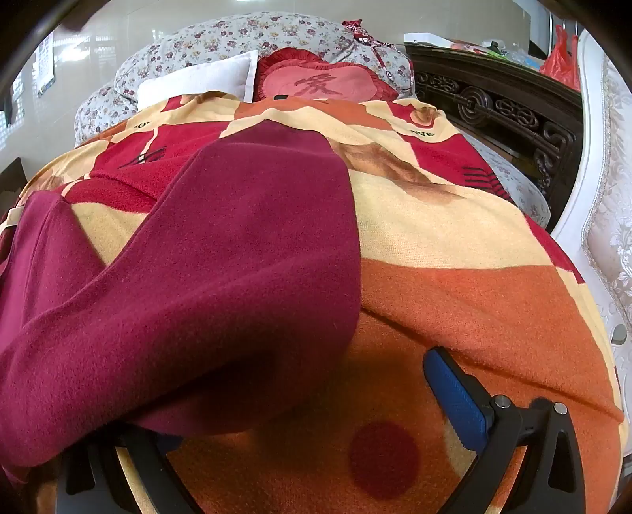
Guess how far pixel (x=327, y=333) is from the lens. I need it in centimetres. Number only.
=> 9.2
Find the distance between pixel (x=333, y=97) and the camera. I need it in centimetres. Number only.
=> 49.8
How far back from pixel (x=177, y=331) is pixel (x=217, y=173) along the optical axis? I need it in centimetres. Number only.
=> 6.8
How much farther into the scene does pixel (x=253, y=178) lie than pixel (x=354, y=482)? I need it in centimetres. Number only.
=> 6.6
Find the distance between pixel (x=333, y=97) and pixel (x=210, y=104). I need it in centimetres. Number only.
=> 33.0
